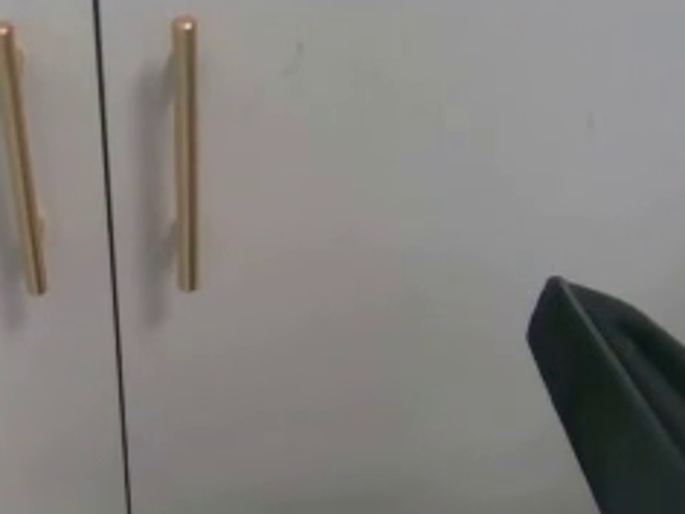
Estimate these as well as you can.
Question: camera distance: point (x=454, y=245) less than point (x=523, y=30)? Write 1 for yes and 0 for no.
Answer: 0

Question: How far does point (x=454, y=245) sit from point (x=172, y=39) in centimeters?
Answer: roughly 18.8 cm

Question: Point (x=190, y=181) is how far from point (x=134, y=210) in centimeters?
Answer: roughly 4.9 cm

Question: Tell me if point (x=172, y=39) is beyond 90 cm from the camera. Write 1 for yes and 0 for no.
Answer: 0

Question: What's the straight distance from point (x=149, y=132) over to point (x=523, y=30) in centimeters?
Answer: roughly 16.0 cm

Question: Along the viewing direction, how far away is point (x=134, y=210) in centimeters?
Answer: roughly 44.1 cm

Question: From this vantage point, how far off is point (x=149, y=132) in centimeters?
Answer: roughly 41.9 cm

